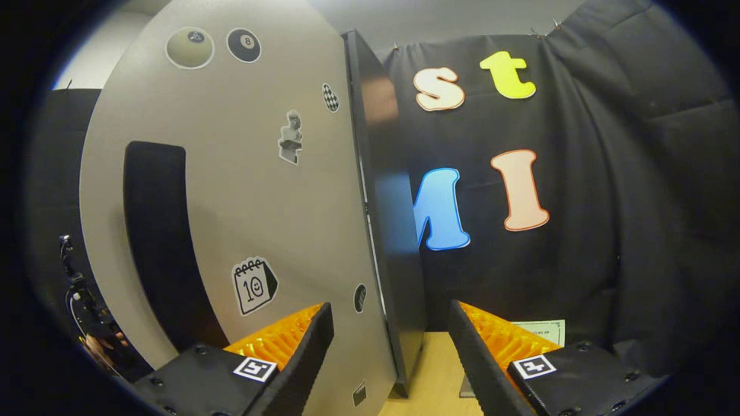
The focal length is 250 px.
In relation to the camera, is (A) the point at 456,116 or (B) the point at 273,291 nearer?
(B) the point at 273,291

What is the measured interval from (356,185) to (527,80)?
80.4 centimetres

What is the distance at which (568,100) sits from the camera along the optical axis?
1.816 feet

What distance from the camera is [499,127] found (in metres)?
0.675

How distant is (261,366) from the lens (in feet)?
0.214

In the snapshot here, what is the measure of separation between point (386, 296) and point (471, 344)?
0.286 meters

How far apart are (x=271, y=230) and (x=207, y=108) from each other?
0.124 m

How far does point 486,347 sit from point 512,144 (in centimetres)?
76.4

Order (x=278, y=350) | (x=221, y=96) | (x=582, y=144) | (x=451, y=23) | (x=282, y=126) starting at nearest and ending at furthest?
(x=278, y=350) < (x=221, y=96) < (x=282, y=126) < (x=582, y=144) < (x=451, y=23)

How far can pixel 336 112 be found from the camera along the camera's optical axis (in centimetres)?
31.9

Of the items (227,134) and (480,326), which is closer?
(480,326)

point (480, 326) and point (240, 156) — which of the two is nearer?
point (480, 326)

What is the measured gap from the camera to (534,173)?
0.628 meters

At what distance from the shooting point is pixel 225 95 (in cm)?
15.0

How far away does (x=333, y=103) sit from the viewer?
12.34 inches

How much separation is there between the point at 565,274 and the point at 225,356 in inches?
33.95

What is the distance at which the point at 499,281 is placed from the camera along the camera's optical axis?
25.89 inches

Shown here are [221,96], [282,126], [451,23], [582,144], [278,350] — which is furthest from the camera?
[451,23]

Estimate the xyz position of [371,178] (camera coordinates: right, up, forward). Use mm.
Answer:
(1, 50, 361)

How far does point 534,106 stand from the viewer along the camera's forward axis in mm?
621

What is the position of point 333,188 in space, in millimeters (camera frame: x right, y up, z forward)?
(-45, 26, 290)

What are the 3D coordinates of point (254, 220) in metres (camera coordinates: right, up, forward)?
(-0.091, -0.012, 0.177)

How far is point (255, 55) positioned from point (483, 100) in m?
0.763
